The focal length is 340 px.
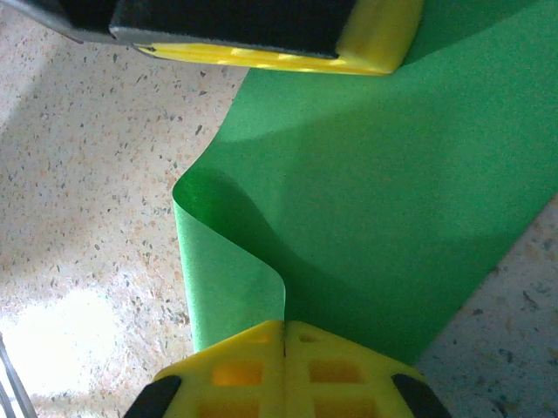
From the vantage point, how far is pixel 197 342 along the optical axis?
0.395 feet

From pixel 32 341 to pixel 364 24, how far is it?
0.235m

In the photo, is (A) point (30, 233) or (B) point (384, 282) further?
(A) point (30, 233)

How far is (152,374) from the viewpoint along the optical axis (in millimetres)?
140

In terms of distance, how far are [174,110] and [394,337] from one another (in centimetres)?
11.7

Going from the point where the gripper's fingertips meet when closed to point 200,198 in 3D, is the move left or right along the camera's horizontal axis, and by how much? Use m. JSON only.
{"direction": "left", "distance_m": 0.030}

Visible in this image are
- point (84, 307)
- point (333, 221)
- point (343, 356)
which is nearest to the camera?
point (343, 356)

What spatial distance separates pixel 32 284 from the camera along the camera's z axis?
19.9cm

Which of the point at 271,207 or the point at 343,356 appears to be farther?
the point at 271,207

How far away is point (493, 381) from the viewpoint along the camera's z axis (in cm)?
7.8

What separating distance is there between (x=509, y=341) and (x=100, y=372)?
0.166 metres

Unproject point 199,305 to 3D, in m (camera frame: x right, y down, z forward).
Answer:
(-0.028, 0.032, 0.118)

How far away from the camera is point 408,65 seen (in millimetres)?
89

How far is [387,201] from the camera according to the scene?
9.1 cm

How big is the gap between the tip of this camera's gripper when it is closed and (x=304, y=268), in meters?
0.021

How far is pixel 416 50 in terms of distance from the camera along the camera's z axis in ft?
0.291

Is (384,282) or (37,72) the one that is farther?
(37,72)

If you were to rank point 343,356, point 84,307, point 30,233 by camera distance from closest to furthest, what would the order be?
point 343,356 < point 84,307 < point 30,233

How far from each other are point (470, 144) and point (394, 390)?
0.192 ft

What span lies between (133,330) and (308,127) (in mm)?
115

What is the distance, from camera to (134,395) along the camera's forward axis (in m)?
0.146

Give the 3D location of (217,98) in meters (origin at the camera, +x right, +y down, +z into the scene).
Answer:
(-0.024, -0.043, 0.128)

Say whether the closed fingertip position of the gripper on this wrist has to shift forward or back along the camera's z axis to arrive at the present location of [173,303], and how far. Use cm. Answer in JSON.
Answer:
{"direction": "forward", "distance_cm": 4.2}

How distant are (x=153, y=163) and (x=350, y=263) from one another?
0.317 ft

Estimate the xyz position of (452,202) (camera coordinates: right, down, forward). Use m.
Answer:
(0.042, -0.002, 0.083)

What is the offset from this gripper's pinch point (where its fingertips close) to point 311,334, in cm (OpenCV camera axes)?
(0.6, -0.5, -1.2)

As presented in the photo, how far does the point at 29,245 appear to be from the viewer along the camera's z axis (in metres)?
0.204
